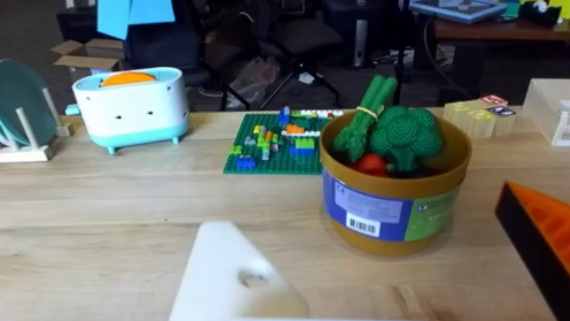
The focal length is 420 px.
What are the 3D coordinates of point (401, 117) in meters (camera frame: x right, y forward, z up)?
(0.119, 0.420, 0.043)

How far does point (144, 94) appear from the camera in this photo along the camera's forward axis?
54.4 centimetres

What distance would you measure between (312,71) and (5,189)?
7.281 feet

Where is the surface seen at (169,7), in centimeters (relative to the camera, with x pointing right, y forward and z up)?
(-47.1, 176.1, 62.6)

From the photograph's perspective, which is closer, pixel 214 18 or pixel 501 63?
pixel 214 18

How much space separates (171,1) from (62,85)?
1587 millimetres

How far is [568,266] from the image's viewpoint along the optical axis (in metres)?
0.120

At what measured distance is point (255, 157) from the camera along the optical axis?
55.8 centimetres

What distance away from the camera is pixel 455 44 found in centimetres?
148.0

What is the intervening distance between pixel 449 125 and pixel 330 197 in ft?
0.465

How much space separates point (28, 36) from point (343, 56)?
9.693 ft

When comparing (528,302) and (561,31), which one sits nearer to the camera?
(528,302)

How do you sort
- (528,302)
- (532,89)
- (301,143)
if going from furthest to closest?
(532,89) → (301,143) → (528,302)

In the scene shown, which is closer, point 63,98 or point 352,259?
point 352,259

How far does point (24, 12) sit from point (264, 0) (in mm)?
3733

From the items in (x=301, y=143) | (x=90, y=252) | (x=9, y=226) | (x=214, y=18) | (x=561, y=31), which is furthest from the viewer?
(x=214, y=18)

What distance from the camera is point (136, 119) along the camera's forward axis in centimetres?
55.3

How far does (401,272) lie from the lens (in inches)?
15.07

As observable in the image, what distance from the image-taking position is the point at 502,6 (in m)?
1.523

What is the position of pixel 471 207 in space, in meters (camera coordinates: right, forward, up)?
(0.209, 0.458, -0.053)

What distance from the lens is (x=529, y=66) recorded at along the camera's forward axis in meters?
2.855

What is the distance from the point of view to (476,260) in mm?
391

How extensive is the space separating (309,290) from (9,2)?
6.113 metres
